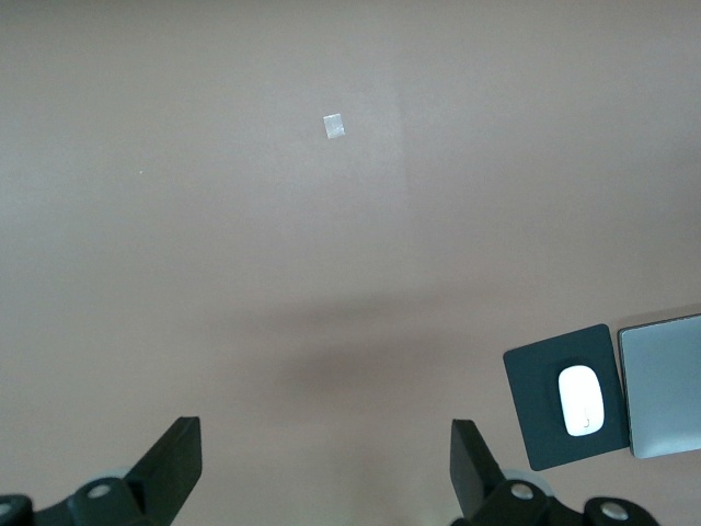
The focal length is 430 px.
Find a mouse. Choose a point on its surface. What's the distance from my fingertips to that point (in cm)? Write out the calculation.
Where the fingertips would meet: pixel (327, 428), depth ≈ 16.4 cm
Mouse: pixel (577, 382), depth ≈ 62.1 cm
Forward = object depth - fingertip depth = 62.1 - 16.4 = 45.7 cm
Right of the fingertips ≈ 34.0 cm
Down from the fingertips ≈ 10.7 cm
Distance = sqrt(forward^2 + right^2 + down^2) = sqrt(45.7^2 + 34.0^2 + 10.7^2) = 58.0 cm
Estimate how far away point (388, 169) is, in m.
0.593
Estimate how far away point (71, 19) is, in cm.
56.3
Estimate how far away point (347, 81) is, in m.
0.575
